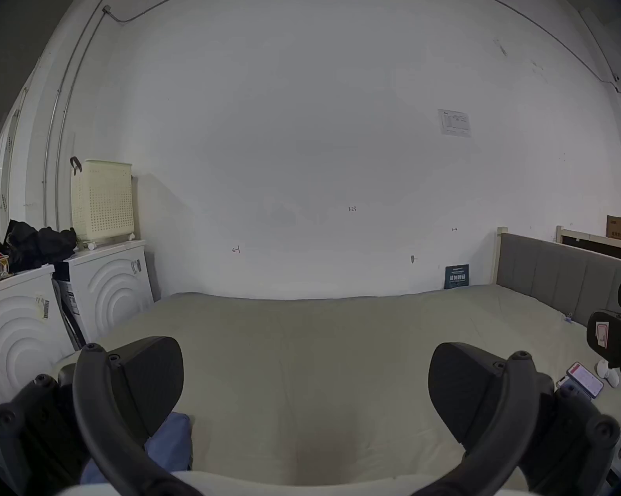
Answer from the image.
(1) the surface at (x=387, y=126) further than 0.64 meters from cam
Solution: Yes.
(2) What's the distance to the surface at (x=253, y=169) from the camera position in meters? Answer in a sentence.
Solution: In this image, the depth of the surface at (x=253, y=169) is roughly 1.116 meters.
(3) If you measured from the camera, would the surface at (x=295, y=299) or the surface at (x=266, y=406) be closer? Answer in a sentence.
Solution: Looking at the surface at (x=295, y=299) and the surface at (x=266, y=406), the camera sits closer to the surface at (x=266, y=406).
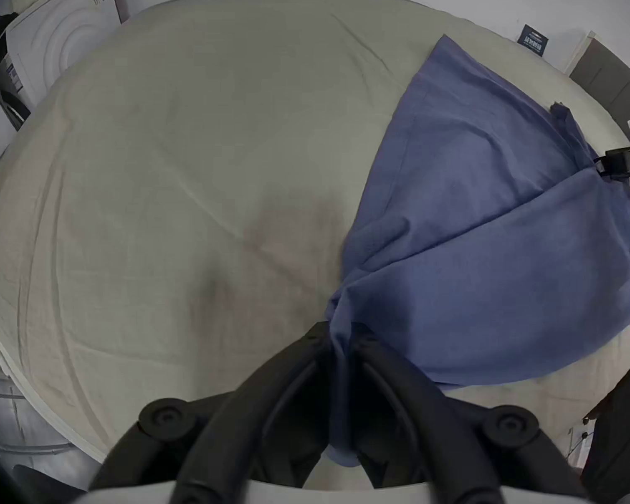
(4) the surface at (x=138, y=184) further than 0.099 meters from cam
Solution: Yes.
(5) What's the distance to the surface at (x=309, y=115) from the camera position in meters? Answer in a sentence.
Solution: In this image, the depth of the surface at (x=309, y=115) is roughly 0.166 meters.
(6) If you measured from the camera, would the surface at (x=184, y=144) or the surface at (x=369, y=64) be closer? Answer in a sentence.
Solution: Looking at the surface at (x=184, y=144) and the surface at (x=369, y=64), the camera sits closer to the surface at (x=184, y=144).
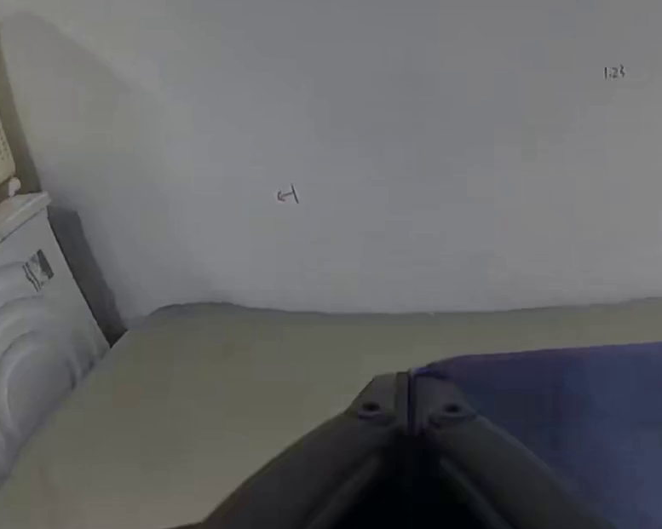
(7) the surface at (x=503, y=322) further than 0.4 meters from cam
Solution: Yes.
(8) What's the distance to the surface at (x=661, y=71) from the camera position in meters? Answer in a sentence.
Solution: In this image, the depth of the surface at (x=661, y=71) is roughly 0.648 meters.
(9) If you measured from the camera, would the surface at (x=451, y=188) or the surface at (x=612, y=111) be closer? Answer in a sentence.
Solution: Looking at the surface at (x=451, y=188) and the surface at (x=612, y=111), the camera sits closer to the surface at (x=612, y=111).
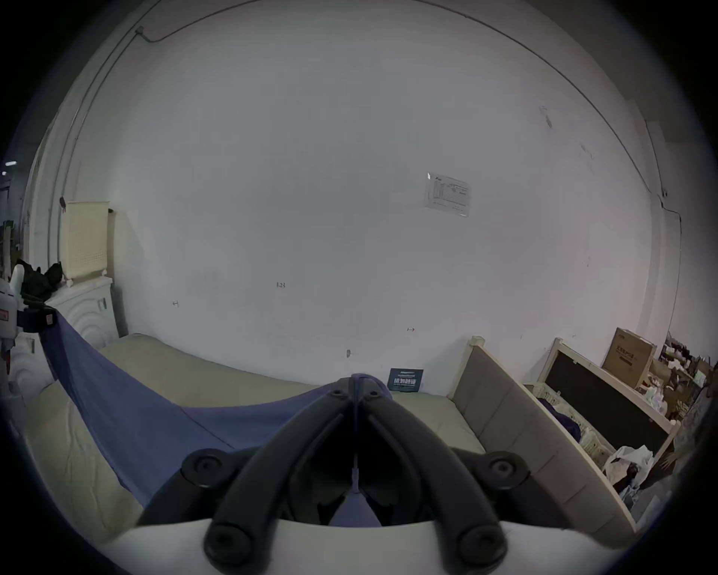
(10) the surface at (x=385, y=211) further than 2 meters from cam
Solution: No.
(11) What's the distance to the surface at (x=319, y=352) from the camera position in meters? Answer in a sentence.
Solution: In this image, the depth of the surface at (x=319, y=352) is roughly 0.966 meters.
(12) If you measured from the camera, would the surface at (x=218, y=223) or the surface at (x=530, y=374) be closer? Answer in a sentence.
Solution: Looking at the surface at (x=218, y=223) and the surface at (x=530, y=374), the camera sits closer to the surface at (x=218, y=223).
